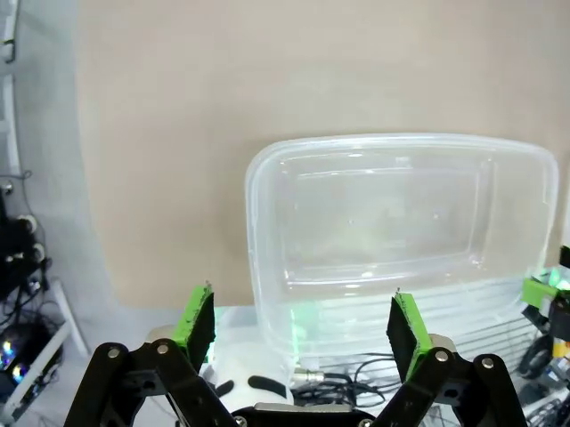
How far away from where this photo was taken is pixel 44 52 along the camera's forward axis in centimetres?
101.6

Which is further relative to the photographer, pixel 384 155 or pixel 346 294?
pixel 346 294

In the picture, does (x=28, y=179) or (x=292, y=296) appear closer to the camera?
(x=292, y=296)

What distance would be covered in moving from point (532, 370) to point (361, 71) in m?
0.97

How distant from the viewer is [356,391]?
628 millimetres

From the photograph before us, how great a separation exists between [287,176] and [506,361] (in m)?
0.81

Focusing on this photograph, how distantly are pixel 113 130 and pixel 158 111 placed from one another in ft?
0.20

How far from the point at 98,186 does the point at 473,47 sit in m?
0.49

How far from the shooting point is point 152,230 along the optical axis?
1.192 ft

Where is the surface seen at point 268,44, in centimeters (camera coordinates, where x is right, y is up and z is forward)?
(-1.7, 18.1, 30.4)

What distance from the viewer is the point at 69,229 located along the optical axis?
1.28 metres

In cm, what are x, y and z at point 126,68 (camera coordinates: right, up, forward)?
(-17.5, 16.7, 30.2)

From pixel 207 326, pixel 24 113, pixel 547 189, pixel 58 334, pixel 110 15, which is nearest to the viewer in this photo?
pixel 207 326

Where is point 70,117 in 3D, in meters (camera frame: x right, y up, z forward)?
(-0.909, 0.427, 1.114)

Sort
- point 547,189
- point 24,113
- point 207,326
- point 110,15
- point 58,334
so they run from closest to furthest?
point 207,326
point 110,15
point 547,189
point 24,113
point 58,334

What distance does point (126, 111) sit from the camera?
318mm

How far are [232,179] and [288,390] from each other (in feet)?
0.98

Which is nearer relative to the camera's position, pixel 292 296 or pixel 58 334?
pixel 292 296

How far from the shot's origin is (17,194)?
1.21 m

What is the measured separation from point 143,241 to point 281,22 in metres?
0.30

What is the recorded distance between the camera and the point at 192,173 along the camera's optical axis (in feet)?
1.13

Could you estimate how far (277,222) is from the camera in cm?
36.6

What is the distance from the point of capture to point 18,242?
116.4 centimetres
